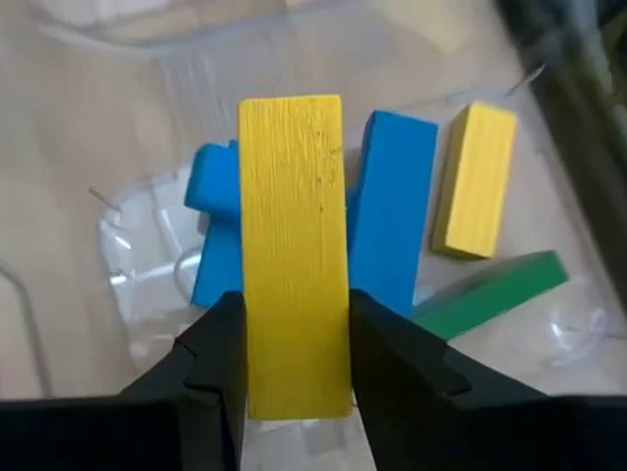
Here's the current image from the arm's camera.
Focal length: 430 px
how long is the long yellow block located at (474, 178) actually, not in the image
Options: 0.037 metres | 0.075 metres | 0.052 metres | 0.026 metres
=> 0.075 metres
how far apart the blue block located at (388, 208) and the long green block located at (507, 285)
Options: 0.044 metres | 0.062 metres | 0.032 metres
=> 0.062 metres
